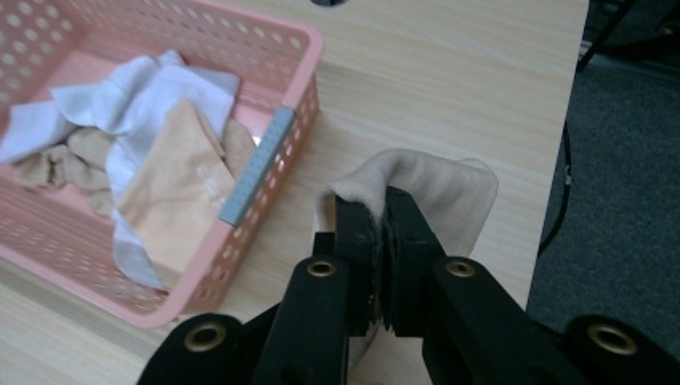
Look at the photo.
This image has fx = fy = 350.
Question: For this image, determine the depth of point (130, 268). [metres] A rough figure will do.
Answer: 0.25

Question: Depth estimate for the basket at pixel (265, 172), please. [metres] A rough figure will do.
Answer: 0.21

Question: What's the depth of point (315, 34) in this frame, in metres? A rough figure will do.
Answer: 0.23

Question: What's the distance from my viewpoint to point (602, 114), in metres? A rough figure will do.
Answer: 1.01

